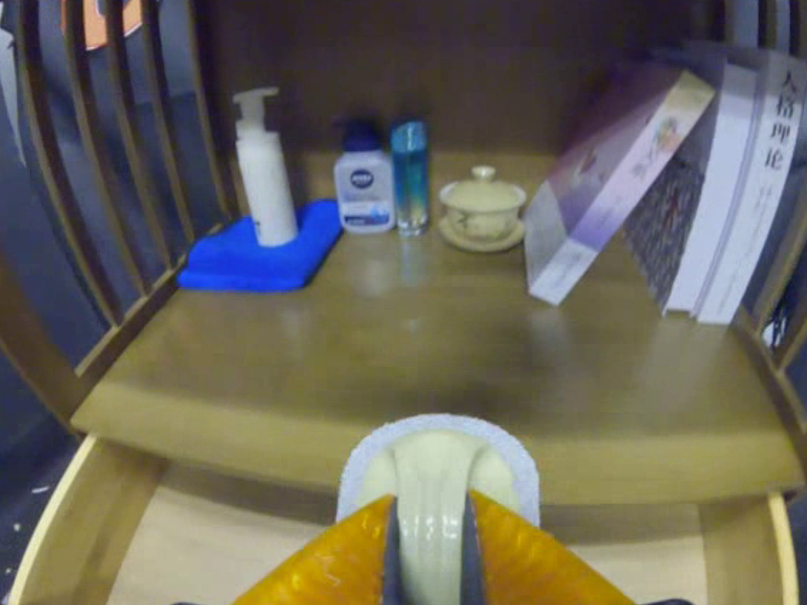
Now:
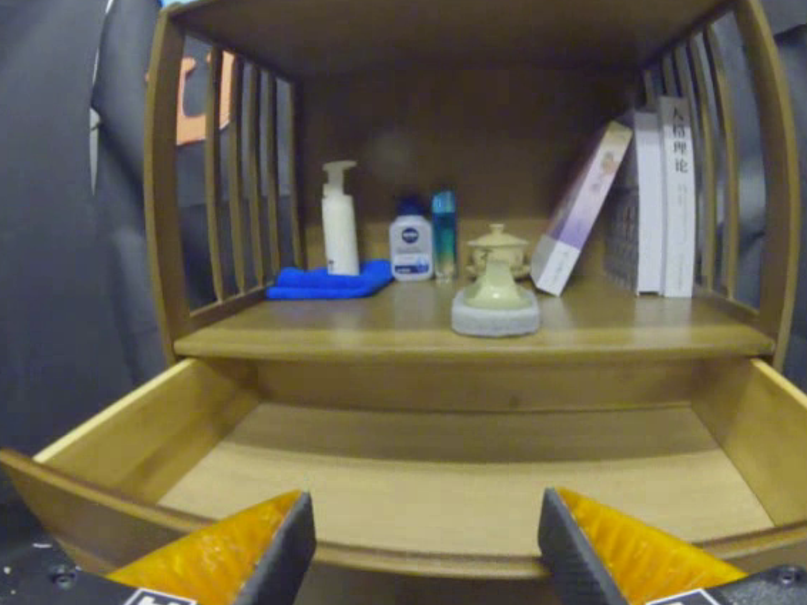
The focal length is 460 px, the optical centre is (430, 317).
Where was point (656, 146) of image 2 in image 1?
[745, 121]
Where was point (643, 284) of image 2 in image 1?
[675, 301]
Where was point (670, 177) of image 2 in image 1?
[753, 173]
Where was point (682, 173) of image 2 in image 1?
[772, 170]
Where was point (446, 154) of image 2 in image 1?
[416, 62]
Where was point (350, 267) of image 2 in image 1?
[283, 231]
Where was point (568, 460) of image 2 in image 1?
hidden
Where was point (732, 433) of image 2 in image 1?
[715, 533]
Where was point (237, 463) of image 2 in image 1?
[181, 522]
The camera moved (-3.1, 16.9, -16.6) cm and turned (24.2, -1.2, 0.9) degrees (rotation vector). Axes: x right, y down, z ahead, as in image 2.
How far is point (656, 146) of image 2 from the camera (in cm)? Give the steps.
Same point in image 1: (745, 121)
Lens distortion: too large to triangulate
Depth ≈ 43.8 cm
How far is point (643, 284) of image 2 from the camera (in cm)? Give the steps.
Same point in image 1: (675, 301)
Lens distortion: too large to triangulate
Depth ≈ 48.6 cm
